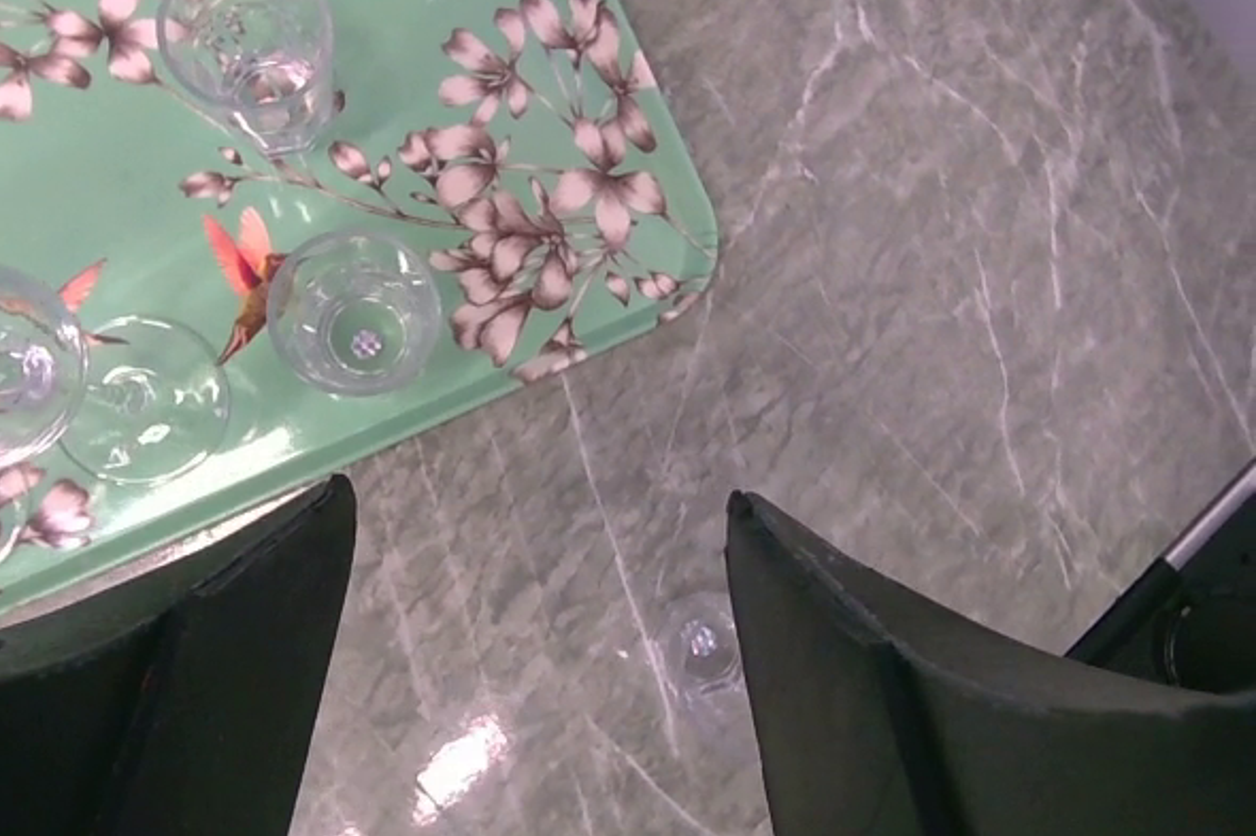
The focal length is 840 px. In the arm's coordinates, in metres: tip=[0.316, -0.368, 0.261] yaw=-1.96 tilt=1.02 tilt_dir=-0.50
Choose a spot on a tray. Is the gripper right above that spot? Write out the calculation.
Tray: at (384, 20)
Where the gripper would land: (465, 512)
Offset right in the image ≈ -0.047 m
Offset up in the image ≈ 0.231 m
Image right, in the arm's axes = (cos(yaw), sin(yaw)) = (cos(-1.96), sin(-1.96)) = (-0.379, -0.925)
Image up, in the arm's axes = (-sin(yaw), cos(yaw)) = (0.925, -0.379)
Move = offset right × image right + offset up × image up = -0.047 × (-0.379, -0.925) + 0.231 × (0.925, -0.379) = (0.231, -0.044) m
New position = tip + move = (0.316, -0.368) + (0.231, -0.044) = (0.547, -0.412) m
Distance to move = √(0.231² + (-0.044)²) = 0.235 m
Lined up (within 0.02 m)? 0.235 ≥ 0.02, so no
